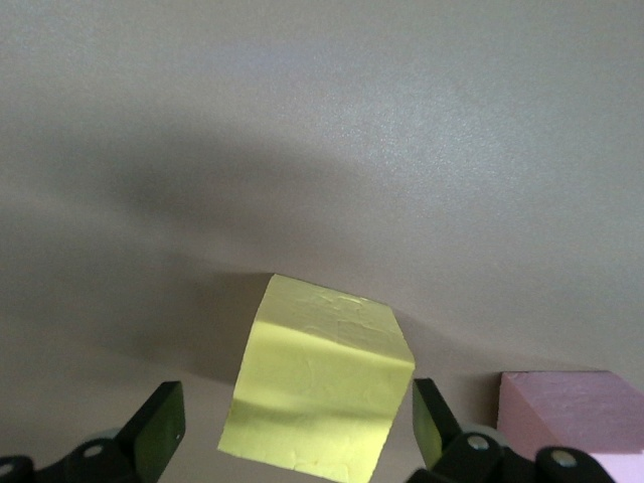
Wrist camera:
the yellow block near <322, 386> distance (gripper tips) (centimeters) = 3
